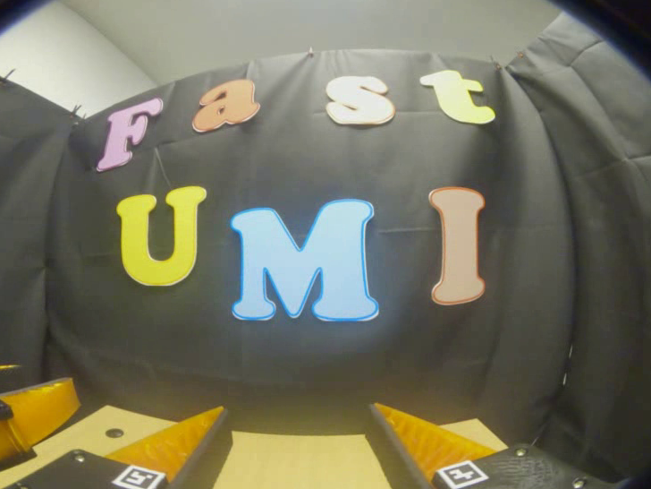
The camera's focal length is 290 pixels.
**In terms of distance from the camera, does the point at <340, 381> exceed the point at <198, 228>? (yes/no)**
no

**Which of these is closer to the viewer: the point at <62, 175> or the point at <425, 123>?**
the point at <425, 123>

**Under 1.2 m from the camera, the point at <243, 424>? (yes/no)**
yes

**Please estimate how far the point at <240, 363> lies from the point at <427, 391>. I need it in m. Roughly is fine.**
approx. 0.43 m

